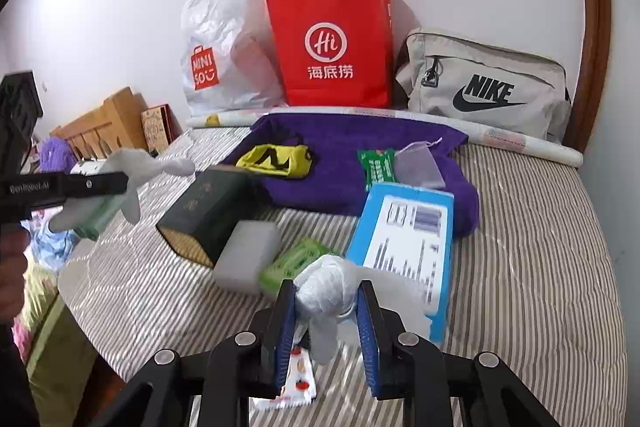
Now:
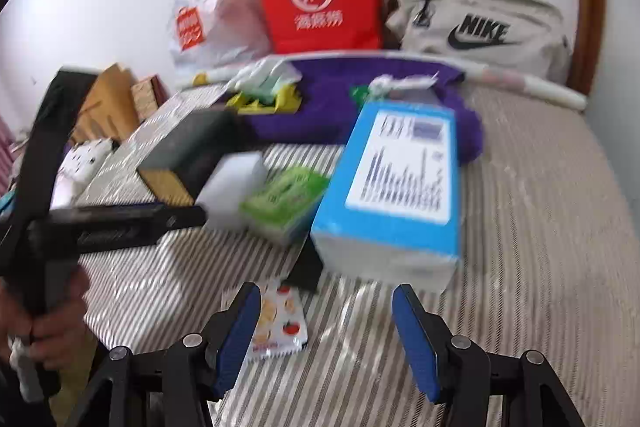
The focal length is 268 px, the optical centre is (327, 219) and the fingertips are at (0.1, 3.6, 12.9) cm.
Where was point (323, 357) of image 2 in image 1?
[328, 408]
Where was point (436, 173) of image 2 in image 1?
[431, 267]
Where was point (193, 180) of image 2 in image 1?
[211, 243]
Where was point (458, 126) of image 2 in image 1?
[455, 207]
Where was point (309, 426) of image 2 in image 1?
out of view
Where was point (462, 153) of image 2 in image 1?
[457, 231]
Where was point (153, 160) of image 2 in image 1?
[172, 219]
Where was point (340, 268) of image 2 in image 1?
[345, 336]
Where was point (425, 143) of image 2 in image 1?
[425, 233]
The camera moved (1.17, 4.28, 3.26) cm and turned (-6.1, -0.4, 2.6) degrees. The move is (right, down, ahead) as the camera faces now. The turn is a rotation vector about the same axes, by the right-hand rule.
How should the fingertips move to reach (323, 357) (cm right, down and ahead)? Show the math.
Match in image 1: (328, 408)
Lens distortion: too large to triangulate
Estimated depth ≈ 16.6 cm
Right of the camera ≈ -0.3 cm
Down from the camera ≈ 9.4 cm
Offset = (right, down, depth) − fingertips = (-0.3, 9.4, 16.6) − (0.1, 3.6, 12.9) = (-0.4, 5.8, 3.7) cm
Between the fingers? no
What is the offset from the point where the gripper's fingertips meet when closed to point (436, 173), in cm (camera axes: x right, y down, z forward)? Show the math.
Match in image 1: (431, 267)
Lens distortion: too large to triangulate
Estimated depth ≈ 17.0 cm
Right of the camera ≈ 7.5 cm
Down from the camera ≈ -3.1 cm
Offset = (right, down, depth) − fingertips = (7.5, -3.1, 17.0) − (0.1, 3.6, 12.9) = (7.4, -6.7, 4.1) cm
Between the fingers? no
